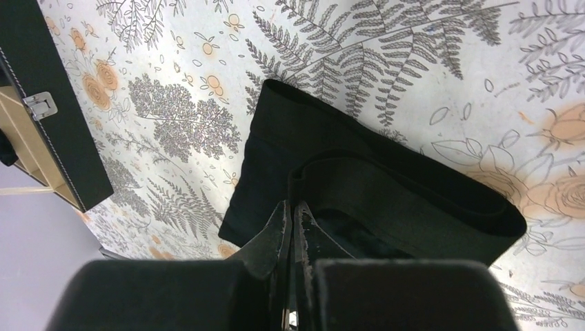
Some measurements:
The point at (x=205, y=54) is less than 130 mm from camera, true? no
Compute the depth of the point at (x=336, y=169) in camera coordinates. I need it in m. Around 0.186 m.
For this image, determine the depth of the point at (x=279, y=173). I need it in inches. Looks like 9.0 in.
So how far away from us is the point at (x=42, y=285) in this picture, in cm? Looks like 61.6 cm.
